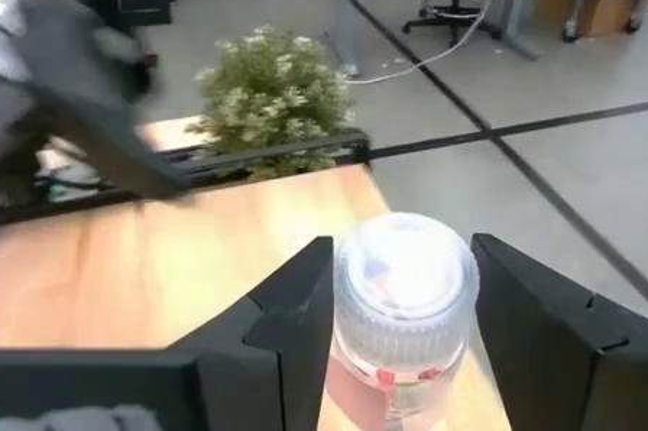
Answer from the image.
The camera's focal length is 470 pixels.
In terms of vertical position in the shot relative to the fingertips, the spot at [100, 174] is further up.
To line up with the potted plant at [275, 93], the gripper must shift left.
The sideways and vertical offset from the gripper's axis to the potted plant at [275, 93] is 3.6 in to the left and 1.4 in down.
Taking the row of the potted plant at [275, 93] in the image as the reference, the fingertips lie below it.
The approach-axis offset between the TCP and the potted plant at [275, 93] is 14.7 in.
